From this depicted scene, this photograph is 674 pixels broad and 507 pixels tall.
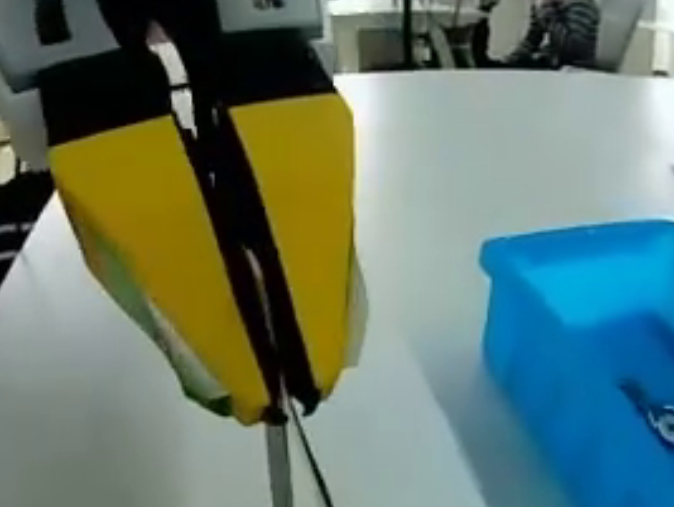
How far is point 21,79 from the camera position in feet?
0.270

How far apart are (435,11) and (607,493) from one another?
2.267 m

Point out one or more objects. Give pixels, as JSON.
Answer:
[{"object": "tweezers", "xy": [283, 500]}]

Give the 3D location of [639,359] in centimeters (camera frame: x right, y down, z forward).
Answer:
(14.1, 4.6, 21.5)

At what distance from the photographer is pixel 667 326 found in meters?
0.231

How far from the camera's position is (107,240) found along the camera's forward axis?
0.071m

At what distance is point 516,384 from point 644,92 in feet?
2.563

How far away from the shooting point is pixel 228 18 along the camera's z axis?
0.327ft

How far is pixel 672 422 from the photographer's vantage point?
17.4 cm

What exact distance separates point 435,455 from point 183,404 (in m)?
0.103

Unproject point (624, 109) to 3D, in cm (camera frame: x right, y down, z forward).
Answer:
(38.8, -19.9, 62.6)

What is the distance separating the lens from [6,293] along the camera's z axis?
28.7 cm

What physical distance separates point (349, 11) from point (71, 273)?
2.239 m

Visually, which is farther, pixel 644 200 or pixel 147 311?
pixel 644 200

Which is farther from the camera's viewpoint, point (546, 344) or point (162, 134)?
point (546, 344)

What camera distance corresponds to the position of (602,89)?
735mm

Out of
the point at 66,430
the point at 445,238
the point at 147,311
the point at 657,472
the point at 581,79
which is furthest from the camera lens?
the point at 581,79

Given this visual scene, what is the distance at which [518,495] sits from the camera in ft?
0.533
